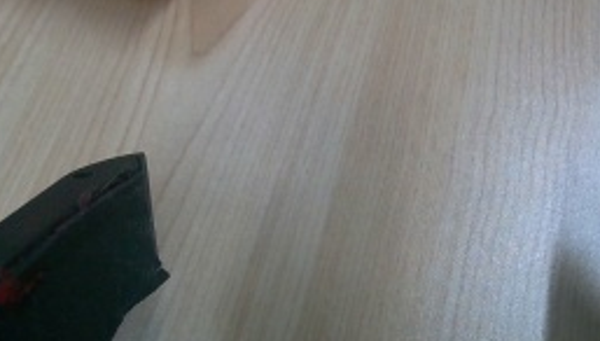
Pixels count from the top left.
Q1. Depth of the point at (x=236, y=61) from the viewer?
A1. The range from the camera to the point at (x=236, y=61) is 14.1 cm.

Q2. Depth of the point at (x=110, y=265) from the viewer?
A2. The range from the camera to the point at (x=110, y=265) is 8.1 cm.

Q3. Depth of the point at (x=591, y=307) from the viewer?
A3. The range from the camera to the point at (x=591, y=307) is 10.1 cm.

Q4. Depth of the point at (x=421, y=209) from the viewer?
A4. The range from the camera to the point at (x=421, y=209) is 11.6 cm.

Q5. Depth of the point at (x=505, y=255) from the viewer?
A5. The range from the camera to the point at (x=505, y=255) is 10.8 cm.

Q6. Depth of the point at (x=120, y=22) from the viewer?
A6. The range from the camera to the point at (x=120, y=22) is 15.4 cm.

